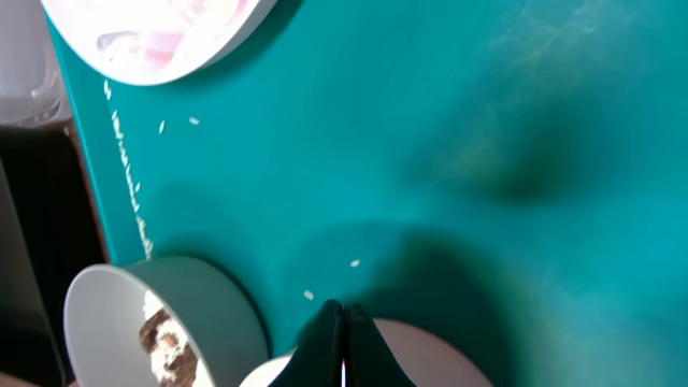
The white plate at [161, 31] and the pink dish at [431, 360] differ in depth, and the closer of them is the pink dish.
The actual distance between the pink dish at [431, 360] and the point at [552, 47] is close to 11.7 cm.
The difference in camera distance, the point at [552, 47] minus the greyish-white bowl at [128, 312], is -9.6 cm.
